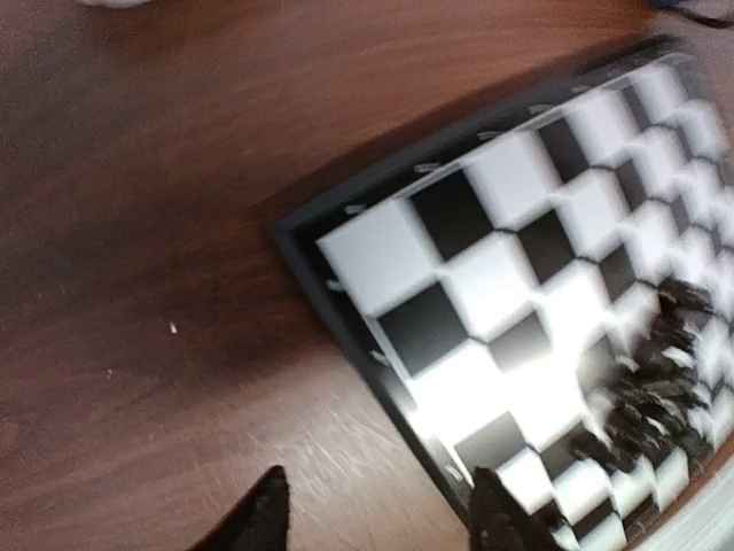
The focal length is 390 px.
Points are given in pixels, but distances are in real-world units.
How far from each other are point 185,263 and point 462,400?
125mm

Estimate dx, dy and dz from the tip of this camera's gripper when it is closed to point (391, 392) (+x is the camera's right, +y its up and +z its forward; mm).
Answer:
(4, 13, 51)

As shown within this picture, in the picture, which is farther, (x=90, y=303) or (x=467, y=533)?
(x=467, y=533)

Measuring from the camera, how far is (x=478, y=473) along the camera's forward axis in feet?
0.29

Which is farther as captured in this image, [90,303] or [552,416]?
[552,416]

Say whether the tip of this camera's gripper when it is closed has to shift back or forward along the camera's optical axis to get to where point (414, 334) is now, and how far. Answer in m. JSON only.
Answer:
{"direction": "forward", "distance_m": 0.051}

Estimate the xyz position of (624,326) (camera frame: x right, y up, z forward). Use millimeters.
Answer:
(121, -19, 163)

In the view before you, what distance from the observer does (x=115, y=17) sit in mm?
123

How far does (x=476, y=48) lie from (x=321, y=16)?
0.07 meters

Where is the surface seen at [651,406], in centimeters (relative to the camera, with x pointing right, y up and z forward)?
(13.6, -5.9, 15.2)

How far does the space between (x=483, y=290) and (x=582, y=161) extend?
0.08 m

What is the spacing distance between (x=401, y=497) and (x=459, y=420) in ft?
0.18

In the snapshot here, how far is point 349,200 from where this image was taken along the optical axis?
13.6 centimetres

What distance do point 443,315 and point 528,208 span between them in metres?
0.06

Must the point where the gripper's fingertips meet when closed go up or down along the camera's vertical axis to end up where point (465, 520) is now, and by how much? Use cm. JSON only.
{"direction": "down", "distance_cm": 5.8}

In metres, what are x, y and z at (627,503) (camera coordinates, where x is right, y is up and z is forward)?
(0.155, -0.134, 0.179)

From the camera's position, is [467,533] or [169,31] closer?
[169,31]

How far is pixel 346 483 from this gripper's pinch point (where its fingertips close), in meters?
0.08

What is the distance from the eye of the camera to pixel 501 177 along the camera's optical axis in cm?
14.5

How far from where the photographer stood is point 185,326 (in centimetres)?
14.4

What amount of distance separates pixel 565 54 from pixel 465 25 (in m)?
0.06

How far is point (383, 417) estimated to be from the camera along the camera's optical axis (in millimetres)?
162

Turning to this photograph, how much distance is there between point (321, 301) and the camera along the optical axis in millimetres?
137

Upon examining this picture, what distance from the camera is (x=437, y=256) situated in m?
0.14

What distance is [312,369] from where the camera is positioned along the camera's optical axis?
15.4 cm
